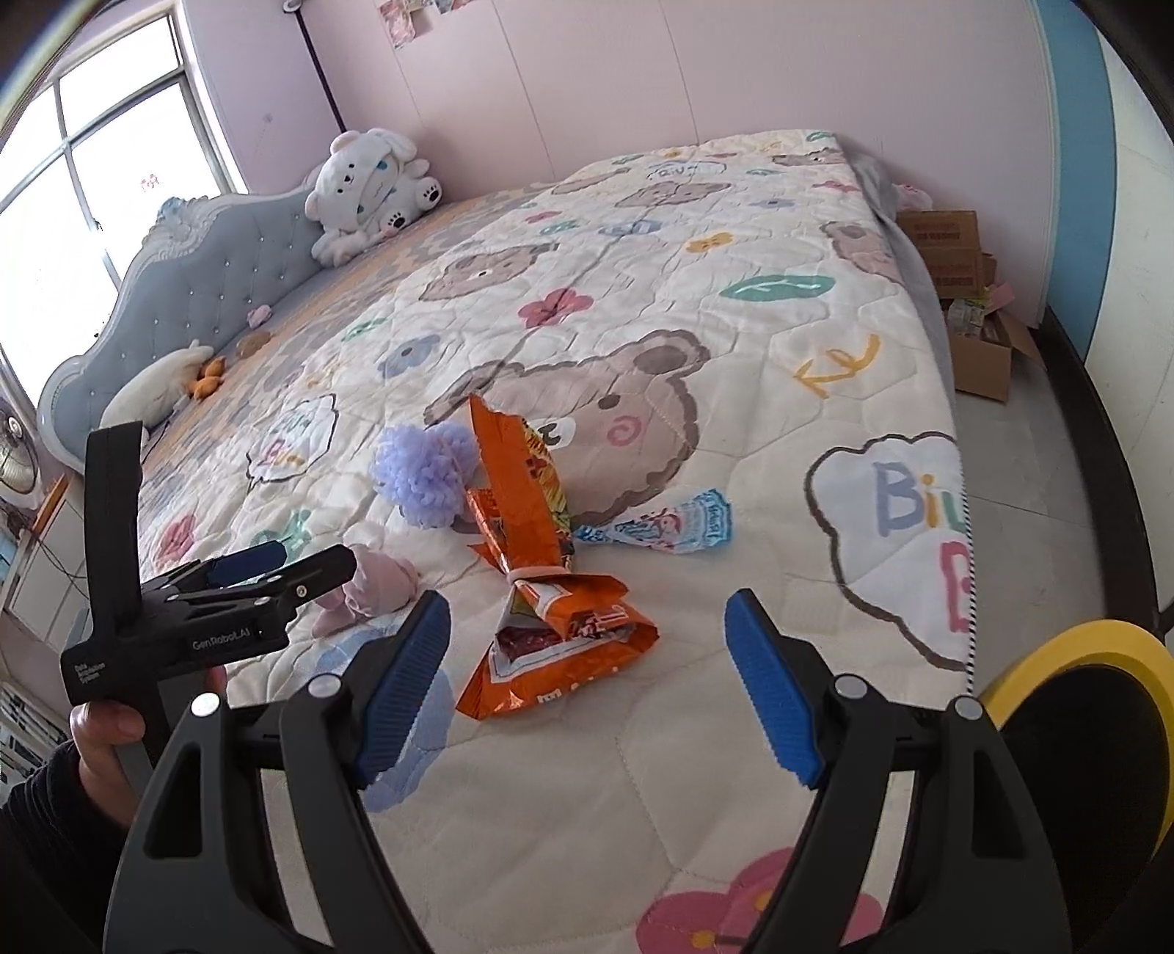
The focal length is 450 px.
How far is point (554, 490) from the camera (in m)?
0.220
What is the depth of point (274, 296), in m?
1.541
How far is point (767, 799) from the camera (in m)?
0.122
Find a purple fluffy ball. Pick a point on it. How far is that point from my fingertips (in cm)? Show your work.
Where the fingertips would meet: at (593, 600), depth ≈ 12.9 cm
Purple fluffy ball: at (422, 472), depth ≈ 24.2 cm
Ahead = object depth - fingertip depth = 24.2 - 12.9 = 11.3 cm
Right of the fingertips ≈ -9.5 cm
Down from the fingertips ≈ -3.9 cm
Distance = sqrt(ahead^2 + right^2 + down^2) = sqrt(11.3^2 + (-9.5)^2 + (-3.9)^2) = 15.3 cm
